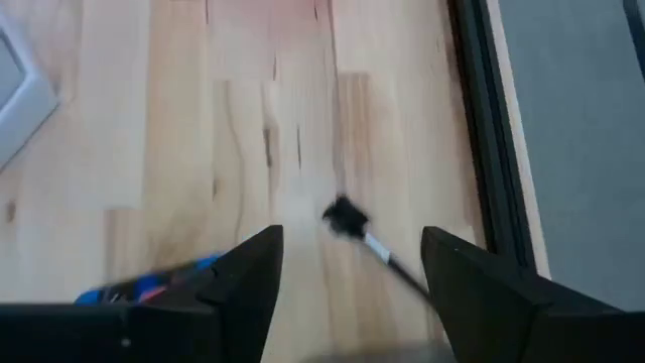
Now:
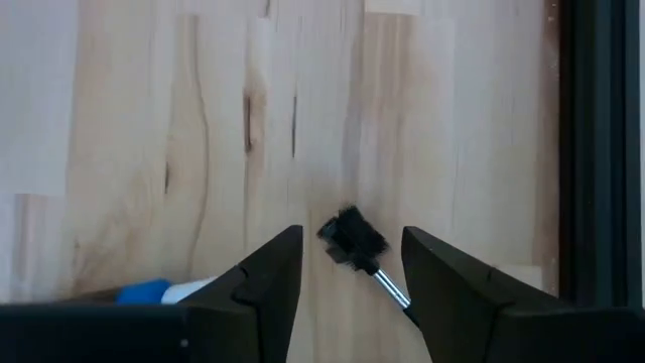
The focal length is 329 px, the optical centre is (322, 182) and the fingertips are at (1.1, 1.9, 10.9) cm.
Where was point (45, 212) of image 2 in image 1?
[128, 219]
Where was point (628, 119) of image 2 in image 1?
[505, 132]
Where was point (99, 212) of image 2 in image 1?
[167, 215]
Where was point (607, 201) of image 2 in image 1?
[501, 179]
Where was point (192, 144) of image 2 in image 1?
[231, 164]
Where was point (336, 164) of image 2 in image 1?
[329, 170]
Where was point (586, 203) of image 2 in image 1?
[490, 181]
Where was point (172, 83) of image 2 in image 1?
[214, 125]
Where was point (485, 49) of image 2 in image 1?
[416, 94]
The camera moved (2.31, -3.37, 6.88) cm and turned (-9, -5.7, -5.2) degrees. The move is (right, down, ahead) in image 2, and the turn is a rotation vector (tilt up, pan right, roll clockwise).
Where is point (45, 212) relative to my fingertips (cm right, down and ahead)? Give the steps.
In image 1: (128, 219)
Lens distortion: small
Without the rotation = (128, 219) rotated by (9, 5.7, 5.2) degrees = (170, 151)
Shift in x = 170 - 45 = 125 px
Pixels from centre = 170 - 322 = -152 px
Depth = (focal length * move right - pixels from centre * move ahead) / shift = (329 * 2.31 - (-152) * 6.88) / 125 = (759.99 - (-1045.76)) / 125 = 1805.75 / 125 = 14.4 cm
Right of the camera = (x - centre x) * depth / focal length = (45 - 322) * 14.4 / 329 = -12.1 cm
Down from the camera = (y - centre y) * depth / focal length = (212 - 182) * 14.4 / 329 = 1.3 cm
From the fingertips = (right, down, depth) - fingertips = (-12.1, 1.3, 14.4) - (1.1, 1.9, 10.9) = (-13.2, -0.6, 3.5) cm
Between the fingers? no
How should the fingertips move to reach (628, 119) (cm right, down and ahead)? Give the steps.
In image 1: (505, 132)
Lens distortion: small
Without the rotation = (505, 132) rotated by (9, 5.7, 5.2) degrees = (565, 93)
Shift in x = 565 - 628 = -63 px
Pixels from centre = 565 - 322 = 243 px
Depth = (focal length * move right - pixels from centre * move ahead) / shift = (329 * 2.31 - 243 * 6.88) / (-63) = (759.99 - 1671.84) / (-63) = -911.85 / (-63) = 14.5 cm
Right of the camera: about 13.7 cm
Down from the camera: about -2.8 cm
From the fingertips = (right, down, depth) - fingertips = (13.7, -2.8, 14.5) - (1.1, 1.9, 10.9) = (12.6, -4.7, 3.6) cm
Between the fingers? no
